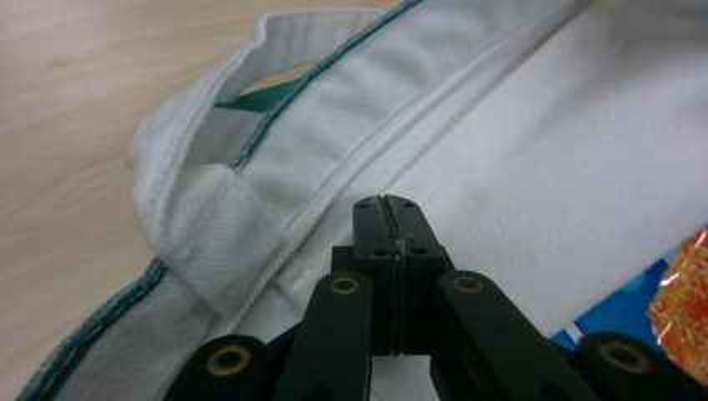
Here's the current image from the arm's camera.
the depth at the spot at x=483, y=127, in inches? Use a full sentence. The estimated depth of the spot at x=483, y=127 from the camera is 6.5 in.
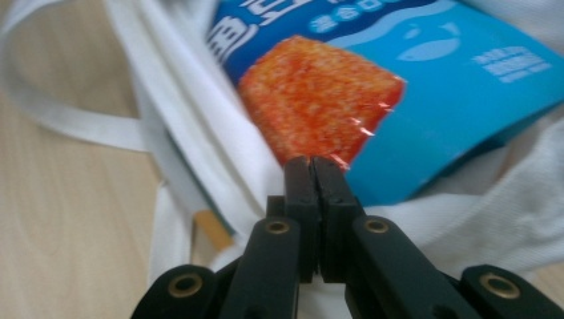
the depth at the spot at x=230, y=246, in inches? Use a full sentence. The estimated depth of the spot at x=230, y=246 from the camera is 5.0 in.
